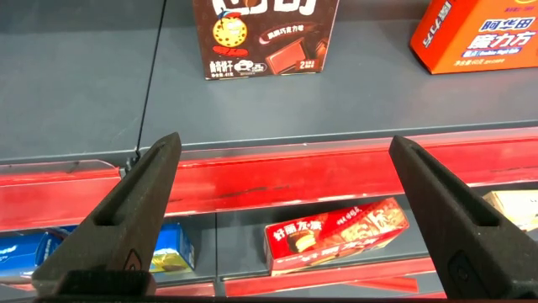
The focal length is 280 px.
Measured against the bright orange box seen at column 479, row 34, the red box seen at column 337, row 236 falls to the left in the image.
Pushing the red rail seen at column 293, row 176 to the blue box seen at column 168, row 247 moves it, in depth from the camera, farther
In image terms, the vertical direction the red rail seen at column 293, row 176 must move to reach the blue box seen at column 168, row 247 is down.
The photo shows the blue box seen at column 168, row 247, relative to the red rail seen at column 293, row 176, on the left.
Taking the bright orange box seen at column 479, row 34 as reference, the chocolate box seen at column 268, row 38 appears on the left side in the photo.
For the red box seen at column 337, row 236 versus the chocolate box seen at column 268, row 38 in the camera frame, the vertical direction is down.
